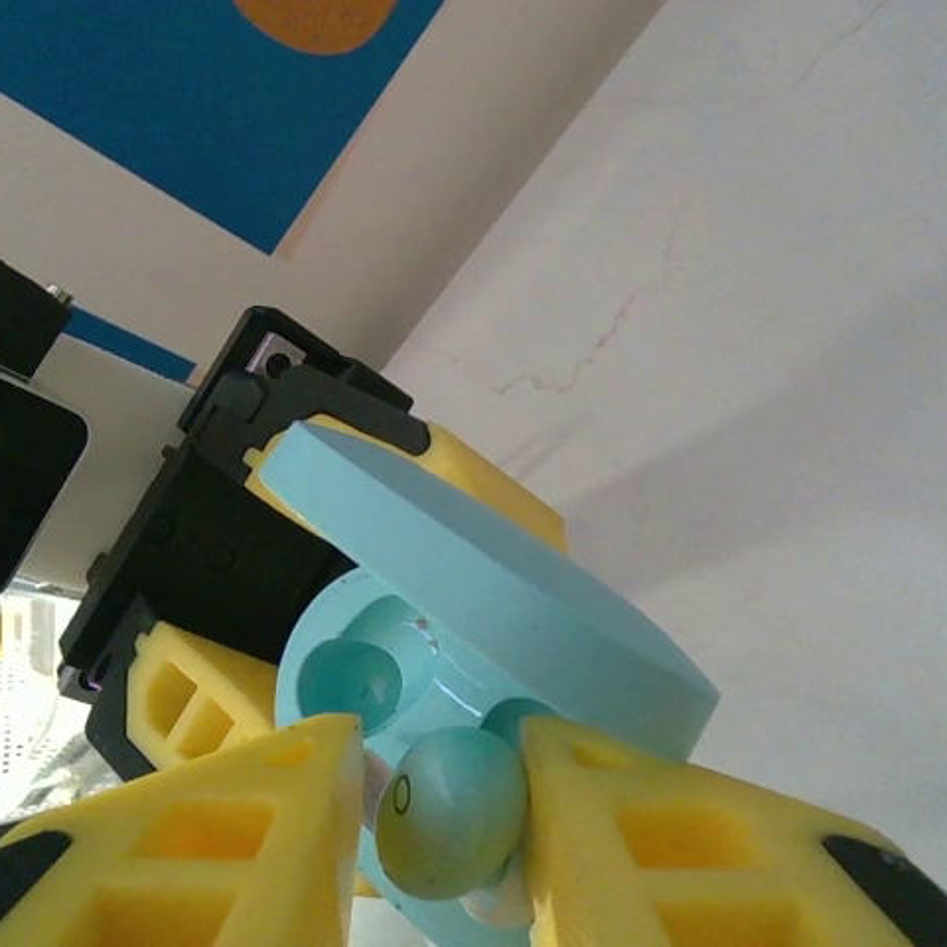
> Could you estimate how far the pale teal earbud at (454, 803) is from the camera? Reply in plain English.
Roughly 3.1 inches.
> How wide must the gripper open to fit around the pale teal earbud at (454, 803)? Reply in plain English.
Around 0.6 inches, I'd say.
